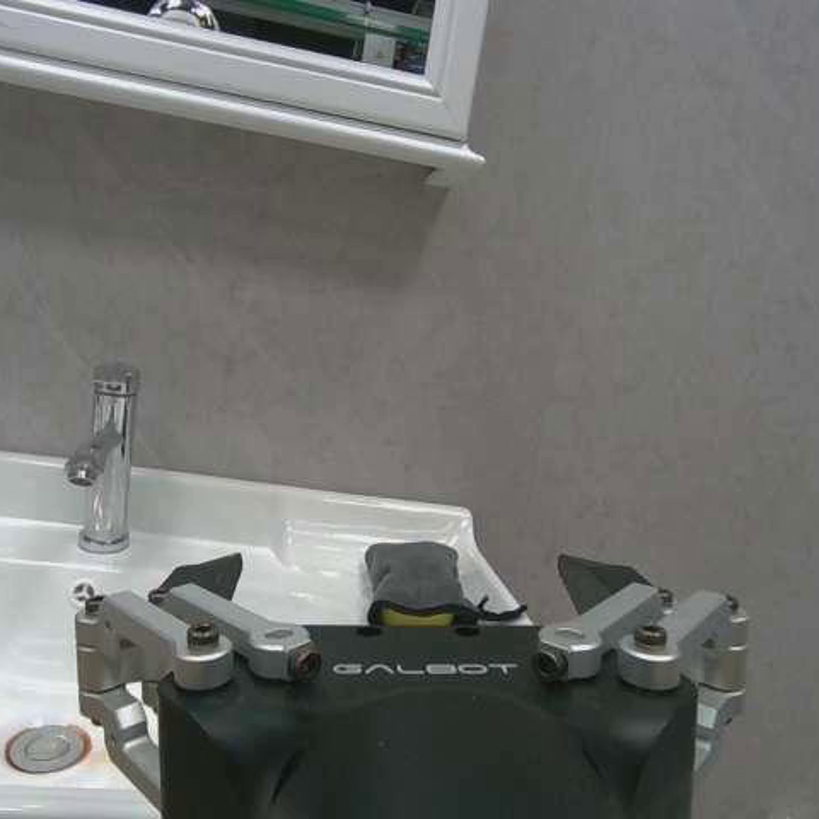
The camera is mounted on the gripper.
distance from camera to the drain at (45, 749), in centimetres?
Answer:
~57.4 cm
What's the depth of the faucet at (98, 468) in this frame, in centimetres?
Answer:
~57.7 cm
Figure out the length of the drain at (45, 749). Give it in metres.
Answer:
~0.067 m
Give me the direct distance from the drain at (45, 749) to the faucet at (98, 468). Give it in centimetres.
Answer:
~24.9 cm
